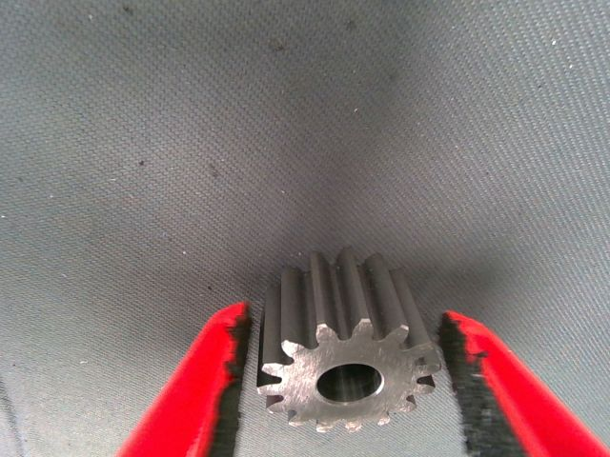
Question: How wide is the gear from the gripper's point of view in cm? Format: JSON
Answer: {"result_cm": 3.8}

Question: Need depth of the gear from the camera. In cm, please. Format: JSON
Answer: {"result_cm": 7.5}

